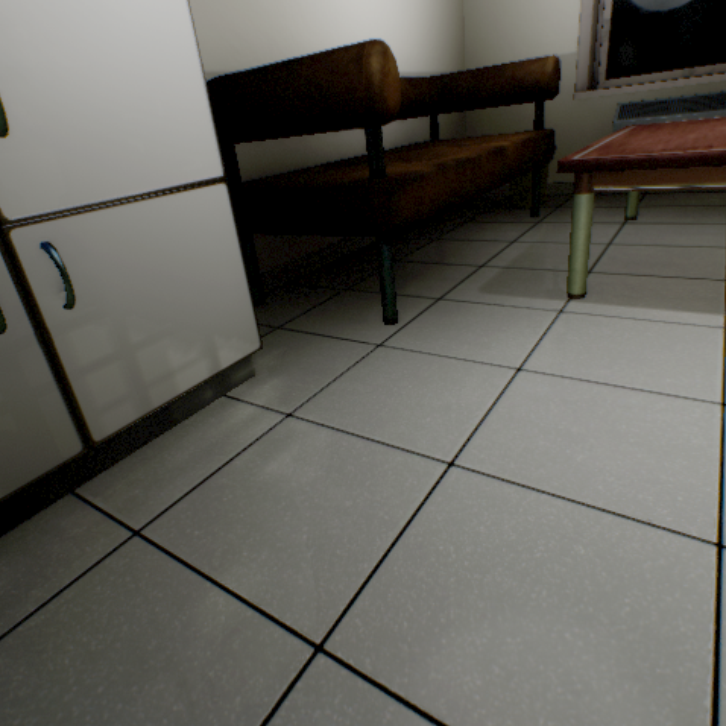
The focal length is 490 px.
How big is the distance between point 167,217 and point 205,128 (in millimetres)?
272

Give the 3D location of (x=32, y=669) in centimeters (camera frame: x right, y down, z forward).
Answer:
(-54, 50, 79)

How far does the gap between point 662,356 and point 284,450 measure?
1146 millimetres

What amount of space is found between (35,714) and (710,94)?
172 inches

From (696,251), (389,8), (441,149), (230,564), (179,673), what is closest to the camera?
(179,673)

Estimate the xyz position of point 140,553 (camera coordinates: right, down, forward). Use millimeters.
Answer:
(-454, 387, 989)

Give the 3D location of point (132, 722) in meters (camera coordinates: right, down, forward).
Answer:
(-0.33, 0.52, 0.71)

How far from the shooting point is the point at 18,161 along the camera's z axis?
933 mm

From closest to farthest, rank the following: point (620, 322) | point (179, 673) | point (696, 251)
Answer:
1. point (179, 673)
2. point (620, 322)
3. point (696, 251)

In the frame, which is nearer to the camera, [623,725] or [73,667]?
[623,725]

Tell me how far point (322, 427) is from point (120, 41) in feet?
3.38

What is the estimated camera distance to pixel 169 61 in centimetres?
115

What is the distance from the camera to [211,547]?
3.23ft

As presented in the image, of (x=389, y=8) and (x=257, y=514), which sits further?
(x=389, y=8)

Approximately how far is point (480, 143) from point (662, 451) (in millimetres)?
2264

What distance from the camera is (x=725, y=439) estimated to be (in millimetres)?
1118

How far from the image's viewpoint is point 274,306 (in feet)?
7.49

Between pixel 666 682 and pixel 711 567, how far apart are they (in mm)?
244

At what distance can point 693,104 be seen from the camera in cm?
324

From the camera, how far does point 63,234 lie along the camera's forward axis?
1023 millimetres

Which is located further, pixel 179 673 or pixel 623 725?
pixel 179 673

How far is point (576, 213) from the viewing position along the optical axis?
1814mm

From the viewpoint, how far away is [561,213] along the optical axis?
3.38 m
